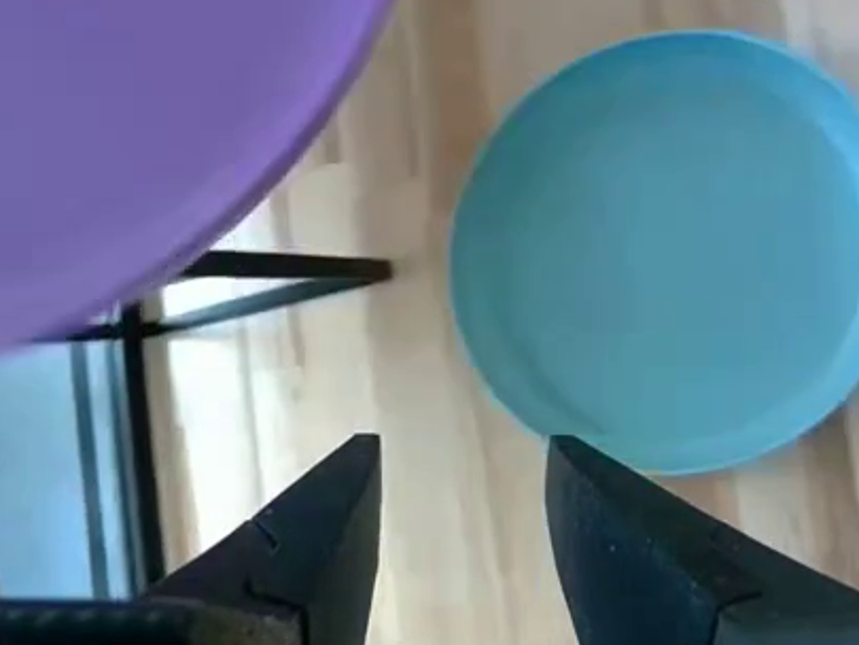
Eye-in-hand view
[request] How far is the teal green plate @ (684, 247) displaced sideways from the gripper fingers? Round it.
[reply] It comes to 4 in right.
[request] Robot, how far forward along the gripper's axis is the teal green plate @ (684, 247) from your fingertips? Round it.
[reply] 8 in along the approach axis.
